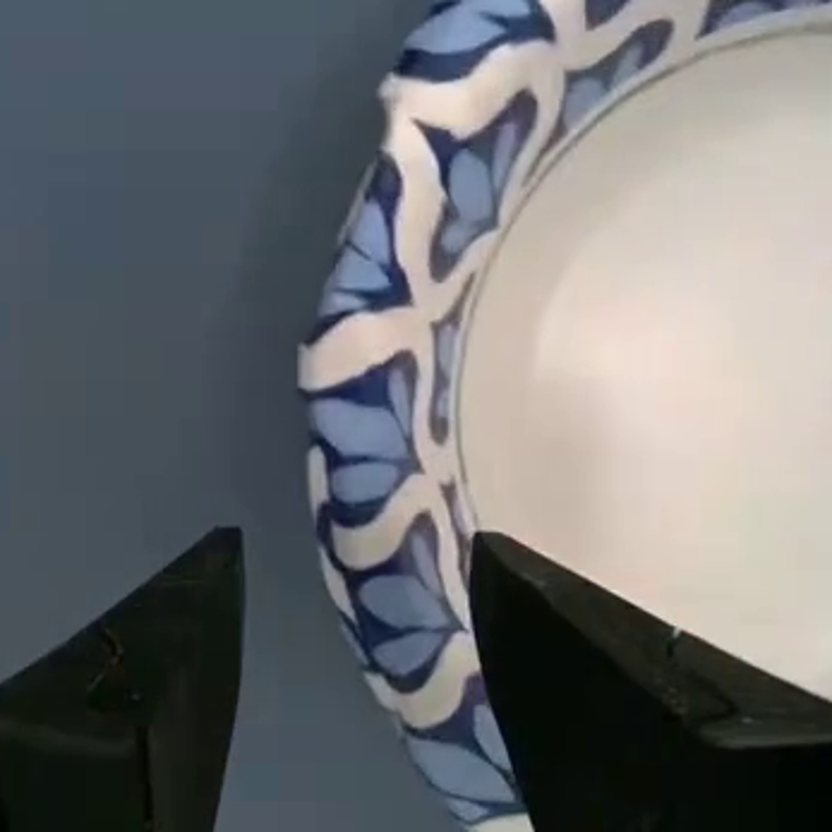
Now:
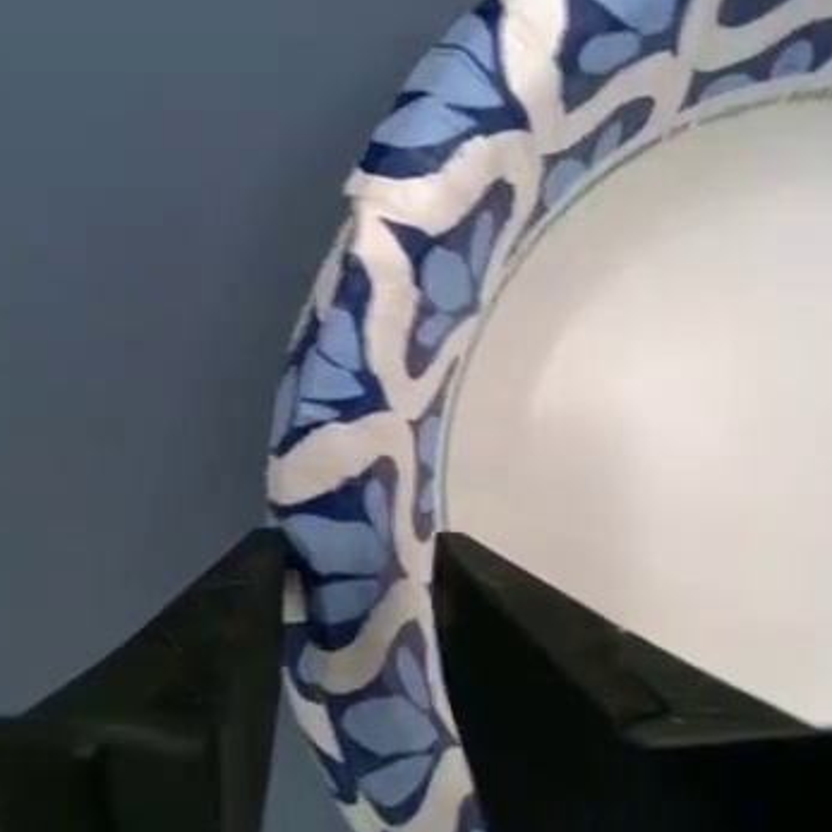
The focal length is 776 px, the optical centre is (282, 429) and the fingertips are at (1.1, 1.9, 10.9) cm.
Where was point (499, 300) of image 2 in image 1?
[517, 220]
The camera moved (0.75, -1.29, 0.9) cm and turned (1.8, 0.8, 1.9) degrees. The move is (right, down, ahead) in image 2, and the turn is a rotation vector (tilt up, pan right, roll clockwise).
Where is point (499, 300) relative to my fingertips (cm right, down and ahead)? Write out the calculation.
Same point in image 1: (517, 220)
Lens distortion: small
Corrected for the turn = (517, 220) rotated by (-1.8, -0.8, -1.9) degrees = (497, 239)
Parallax in y = 239 - 300 = -61 px
Pixels from centre = 239 - 429 = -190 px
Depth = (focal length * move down - pixels from centre * move ahead) / parallax = (776 * (-1.29) - (-190) * 0.9) / (-61) = (-1001.04 - (-171)) / (-61) = -830.04 / (-61) = 13.6 cm
Right of the camera = (x - centre x) * depth / focal length = (499 - 282) * 13.6 / 776 = 3.8 cm
Down from the camera = (y - centre y) * depth / focal length = (300 - 429) * 13.6 / 776 = -2.3 cm
Offset = (right, down, depth) - fingertips = (3.8, -2.3, 13.6) - (1.1, 1.9, 10.9) = (2.7, -4.2, 2.7) cm
Would the fingertips close on that exact spot? no
